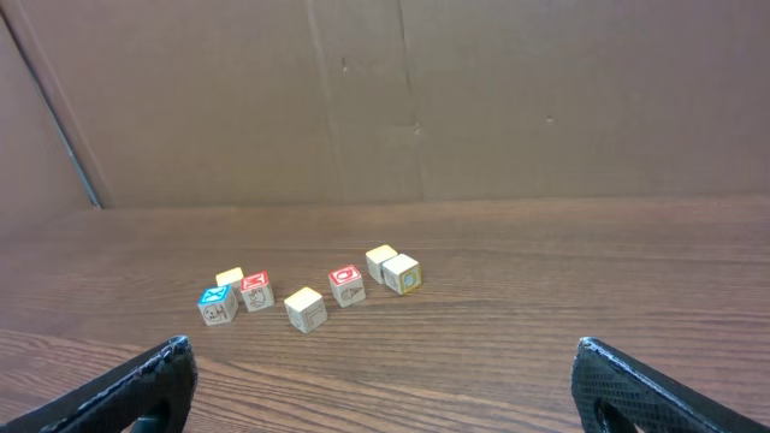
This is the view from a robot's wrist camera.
fingertips to the numeral cube at [218, 304] = 0.38 meters
the whitish block at [383, 253] forward offset from the gripper tips along the gripper's pointing direction = 0.33 meters
